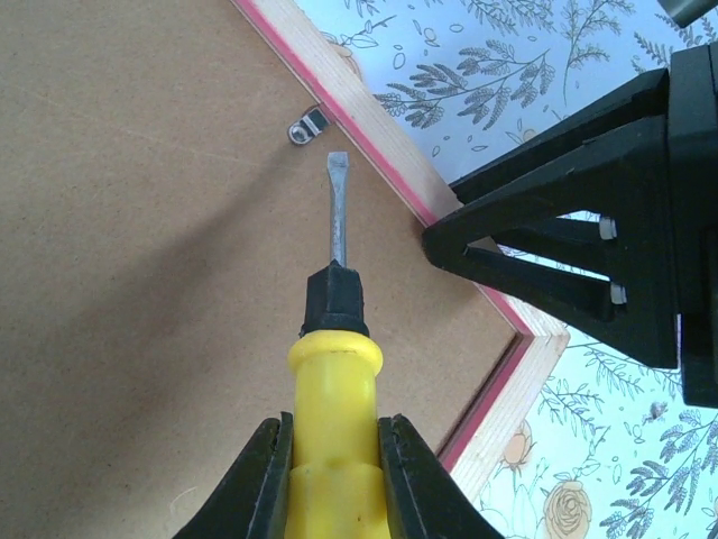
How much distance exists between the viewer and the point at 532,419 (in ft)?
0.673

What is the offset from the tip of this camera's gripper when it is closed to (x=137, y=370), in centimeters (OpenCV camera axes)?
(-6.0, -0.5, 4.2)

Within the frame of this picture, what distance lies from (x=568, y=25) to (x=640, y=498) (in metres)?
0.232

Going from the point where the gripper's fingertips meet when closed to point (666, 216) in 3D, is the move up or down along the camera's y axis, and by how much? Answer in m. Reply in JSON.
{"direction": "up", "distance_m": 0.046}

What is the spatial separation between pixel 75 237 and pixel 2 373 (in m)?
0.041

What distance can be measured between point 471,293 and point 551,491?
0.287ft

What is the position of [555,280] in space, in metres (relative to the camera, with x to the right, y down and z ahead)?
(0.062, 0.003, 0.158)

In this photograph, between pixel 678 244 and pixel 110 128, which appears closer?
pixel 678 244

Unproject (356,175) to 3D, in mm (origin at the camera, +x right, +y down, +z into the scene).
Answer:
(-1, -35, 184)

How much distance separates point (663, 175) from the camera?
110mm

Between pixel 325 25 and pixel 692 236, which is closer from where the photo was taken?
pixel 692 236

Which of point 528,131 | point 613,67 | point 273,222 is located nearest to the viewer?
point 273,222

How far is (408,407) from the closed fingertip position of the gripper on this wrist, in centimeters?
8.8

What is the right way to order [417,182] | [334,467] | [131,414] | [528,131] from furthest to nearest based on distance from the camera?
[528,131]
[417,182]
[131,414]
[334,467]

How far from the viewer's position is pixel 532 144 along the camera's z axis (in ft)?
0.545

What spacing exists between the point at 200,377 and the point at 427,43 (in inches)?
6.55

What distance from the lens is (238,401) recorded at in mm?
150

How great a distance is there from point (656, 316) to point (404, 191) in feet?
0.307

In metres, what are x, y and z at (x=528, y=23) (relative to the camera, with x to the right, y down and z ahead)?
(0.084, -0.122, 0.244)

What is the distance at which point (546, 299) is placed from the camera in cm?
15.6

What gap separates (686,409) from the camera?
251 millimetres

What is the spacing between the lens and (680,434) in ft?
0.805

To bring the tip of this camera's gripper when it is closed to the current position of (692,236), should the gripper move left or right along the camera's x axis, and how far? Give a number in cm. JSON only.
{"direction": "right", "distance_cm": 7.9}

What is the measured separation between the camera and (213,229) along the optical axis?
0.510 ft

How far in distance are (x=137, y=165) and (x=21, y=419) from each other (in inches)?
3.11

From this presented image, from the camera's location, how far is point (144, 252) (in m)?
0.143

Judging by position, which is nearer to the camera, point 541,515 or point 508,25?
point 541,515
